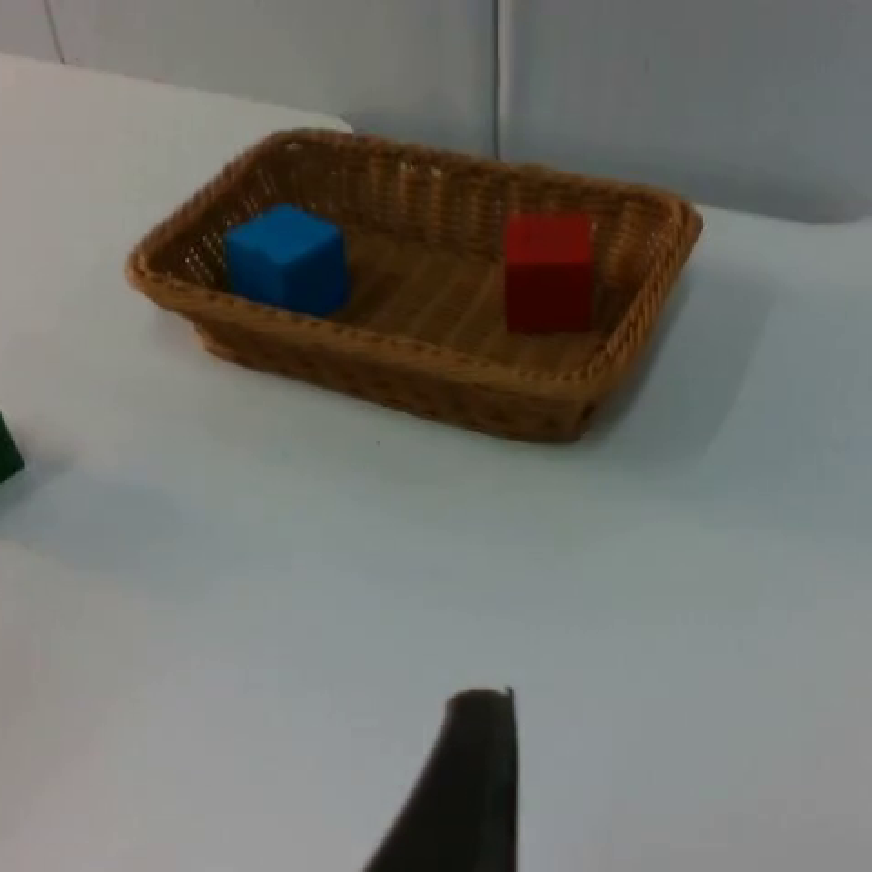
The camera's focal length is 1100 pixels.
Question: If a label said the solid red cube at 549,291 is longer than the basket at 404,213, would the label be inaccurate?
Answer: yes

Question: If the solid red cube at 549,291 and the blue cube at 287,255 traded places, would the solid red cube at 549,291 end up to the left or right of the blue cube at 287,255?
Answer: left

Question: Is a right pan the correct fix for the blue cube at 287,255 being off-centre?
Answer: no

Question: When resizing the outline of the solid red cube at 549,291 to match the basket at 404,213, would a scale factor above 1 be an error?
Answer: no

